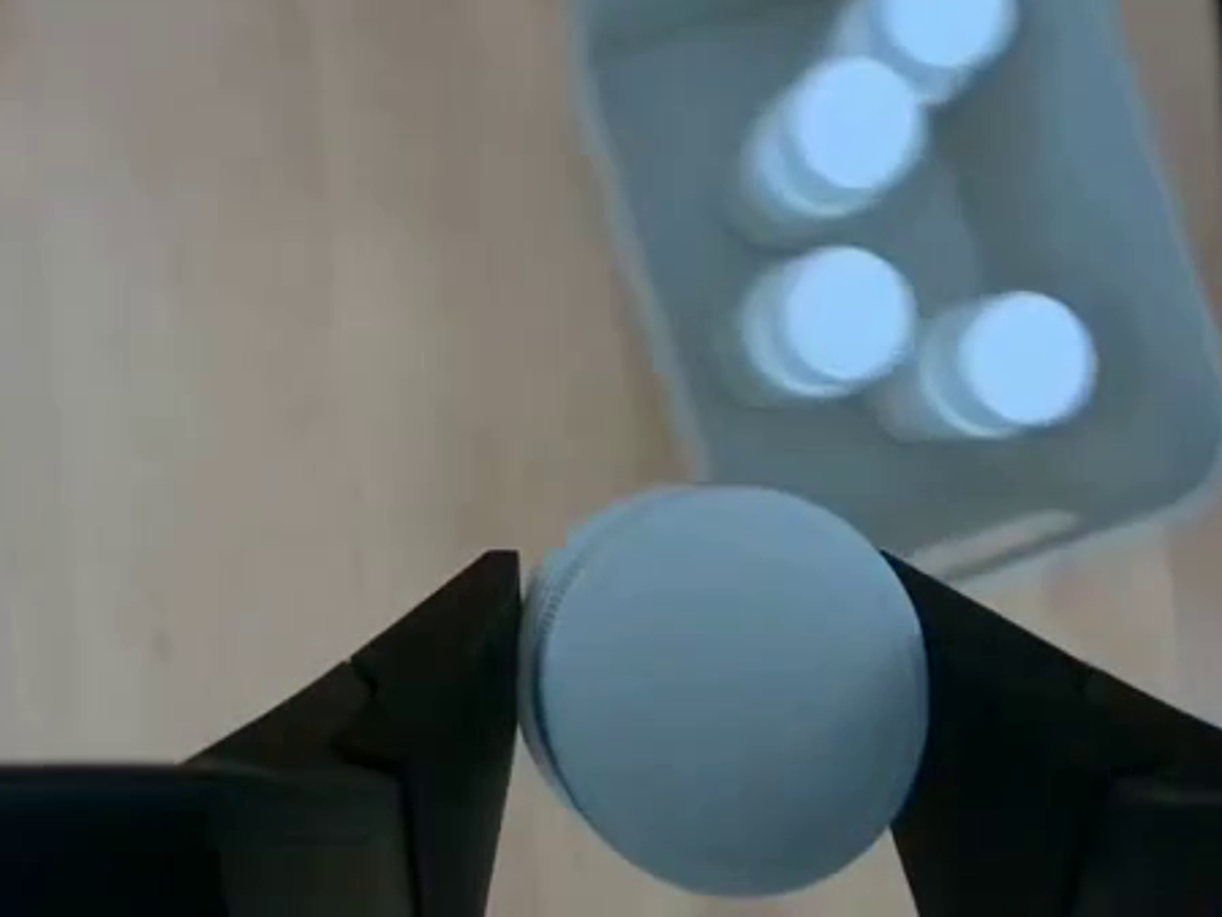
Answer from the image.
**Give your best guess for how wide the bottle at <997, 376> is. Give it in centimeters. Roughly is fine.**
About 4 centimeters, judging by the image.

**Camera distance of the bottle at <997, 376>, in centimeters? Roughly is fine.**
Maybe 23 centimeters.

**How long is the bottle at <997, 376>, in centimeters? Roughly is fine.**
Best guess, 7 centimeters.

